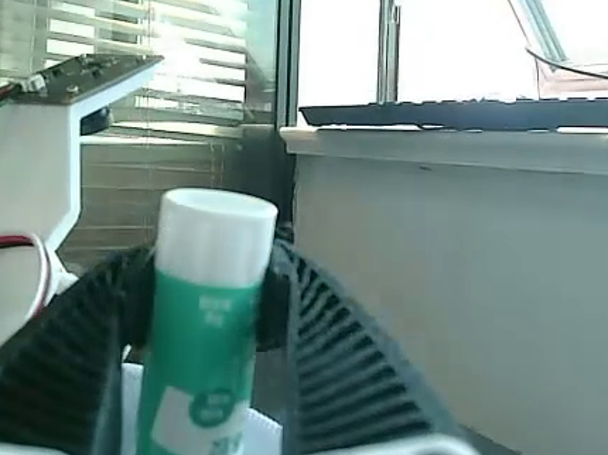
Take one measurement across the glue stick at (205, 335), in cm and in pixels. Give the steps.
Physical span ≈ 1.9 cm
Edges: (150, 329), (254, 342)
Span in pixels = √((254 − 150)² + (342 − 329)²) = 105 px
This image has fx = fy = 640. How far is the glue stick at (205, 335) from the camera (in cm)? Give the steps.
Distance from the camera = focal length × physical span ÷ span in pixels = 640 × 1.9 ÷ 105 = 11.6 cm
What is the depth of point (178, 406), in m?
0.115
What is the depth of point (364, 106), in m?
0.629
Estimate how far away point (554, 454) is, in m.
0.531
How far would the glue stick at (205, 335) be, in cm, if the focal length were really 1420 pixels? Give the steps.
Distance from the camera = focal length × physical span ÷ span in pixels = 1420 × 1.9 ÷ 105 = 25.7 cm
